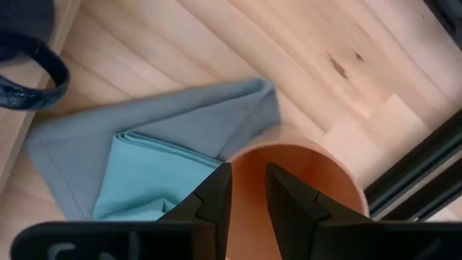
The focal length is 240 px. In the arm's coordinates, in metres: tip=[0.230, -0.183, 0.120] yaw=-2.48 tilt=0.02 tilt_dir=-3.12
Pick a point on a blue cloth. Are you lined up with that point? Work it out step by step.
Blue cloth: pixel (156, 170)
Spot straight below the gripper: (237, 103)
Offset right in the image ≈ -0.081 m
Offset up in the image ≈ -0.065 m
Image right, in the arm's axes = (cos(yaw), sin(yaw)) = (cos(-2.48), sin(-2.48)) = (-0.789, -0.614)
Image up, in the arm's axes = (-sin(yaw), cos(yaw)) = (0.614, -0.789)
Move = offset right × image right + offset up × image up = -0.081 × (-0.789, -0.614) + (-0.065) × (0.614, -0.789) = (0.024, 0.101) m
New position = tip + move = (0.230, -0.183) + (0.024, 0.101) = (0.254, -0.082) m
Length of the move = √(0.024² + 0.101²) = 0.104 m
Lined up (within 0.02 m)? 0.104 ≥ 0.02, so no
